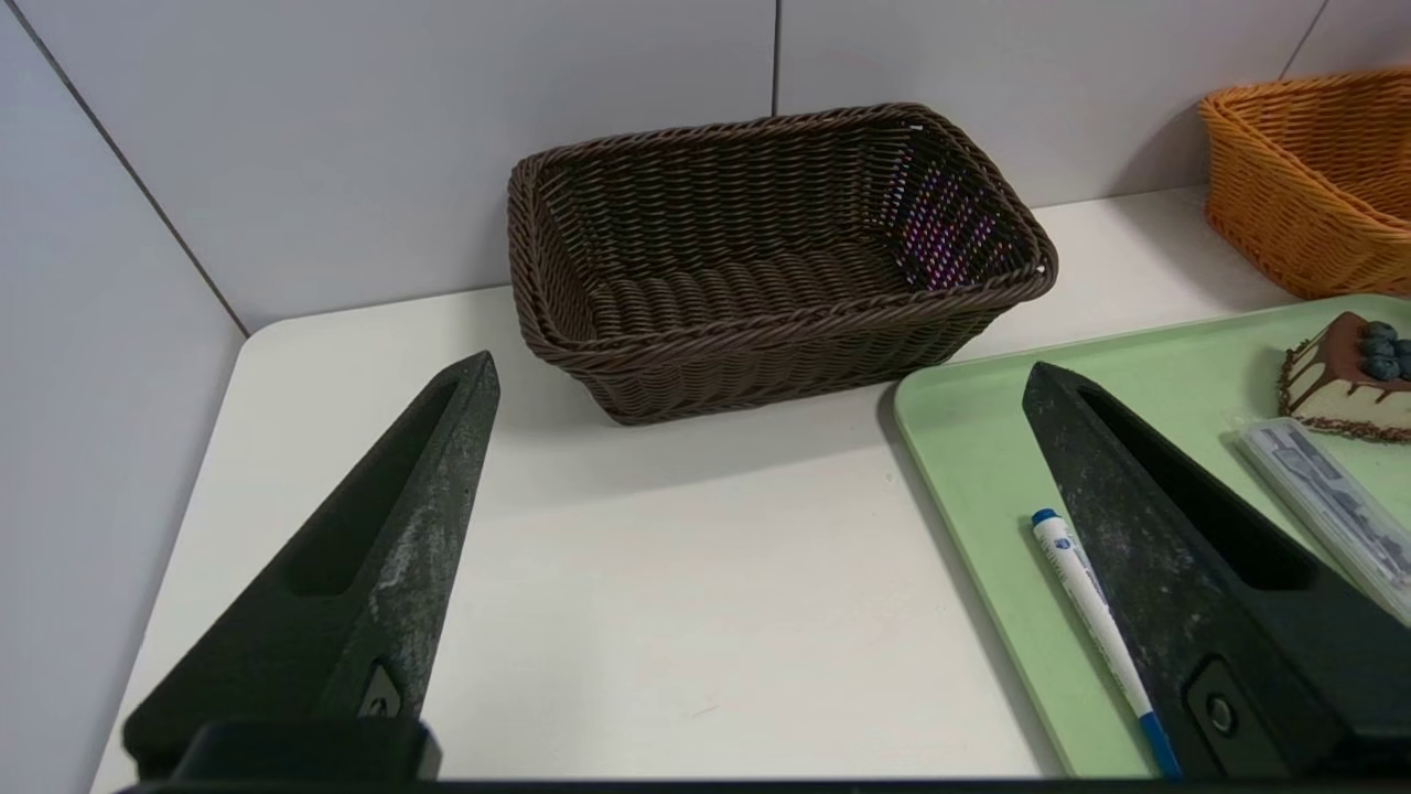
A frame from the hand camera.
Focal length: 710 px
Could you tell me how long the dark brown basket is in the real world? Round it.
30 centimeters.
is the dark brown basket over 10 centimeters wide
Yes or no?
Yes.
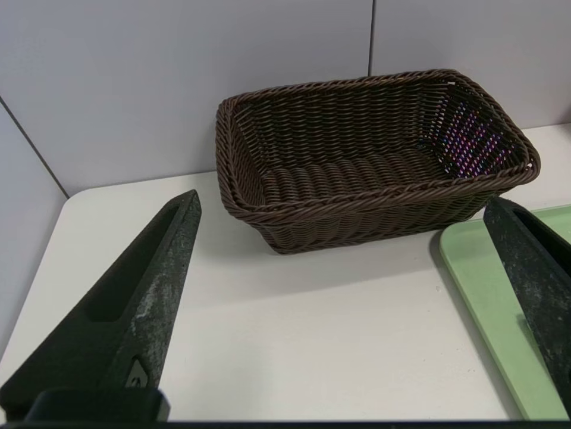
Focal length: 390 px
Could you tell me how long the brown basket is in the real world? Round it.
30 centimeters.
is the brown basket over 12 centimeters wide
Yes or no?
Yes.
